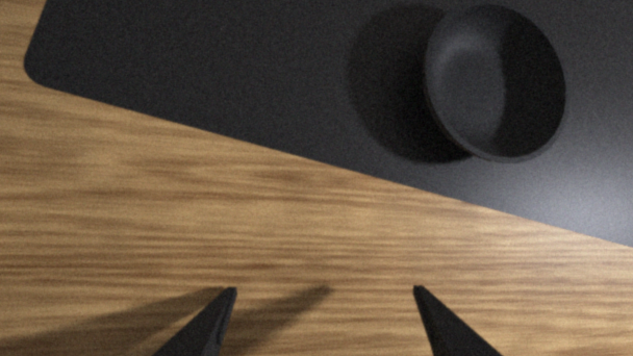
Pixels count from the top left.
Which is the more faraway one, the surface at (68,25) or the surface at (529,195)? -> I'd go with the surface at (529,195).
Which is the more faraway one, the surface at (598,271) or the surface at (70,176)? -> I'd go with the surface at (598,271).
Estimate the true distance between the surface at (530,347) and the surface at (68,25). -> Somewhere around 28.0 cm.
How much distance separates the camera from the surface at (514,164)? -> It's roughly 20.5 cm from the lens.
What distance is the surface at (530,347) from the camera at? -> The surface at (530,347) sits about 19.3 cm away.
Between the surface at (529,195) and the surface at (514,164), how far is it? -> About 1.9 cm.
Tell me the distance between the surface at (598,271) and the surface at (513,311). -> Looks like 6.5 cm.
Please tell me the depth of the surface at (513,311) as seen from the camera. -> Estimated at 19.4 cm.
